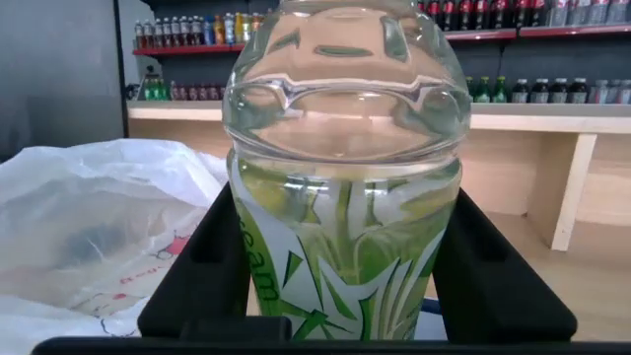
Depth-wise, pixel x=519, y=175 or pixel x=130, y=47: which comes first? Reply in plain English.
That would be pixel x=519, y=175.
Depth-wise, pixel x=58, y=167 or pixel x=523, y=93: which comes first? Reply in plain English.
That would be pixel x=58, y=167.
Depth-wise, pixel x=542, y=271 or pixel x=505, y=22: which comes first? Reply in plain English.
That would be pixel x=542, y=271.
Say the depth of pixel x=440, y=17. Reply in plain English.
Roughly 158 cm.
Judging from the image, how far is pixel x=523, y=93 from pixel x=505, y=22? Reply in plain English.
Somewhere around 34 cm.
what is distance between pixel x=440, y=17 and pixel x=542, y=271
Reply in plain English.
153 cm
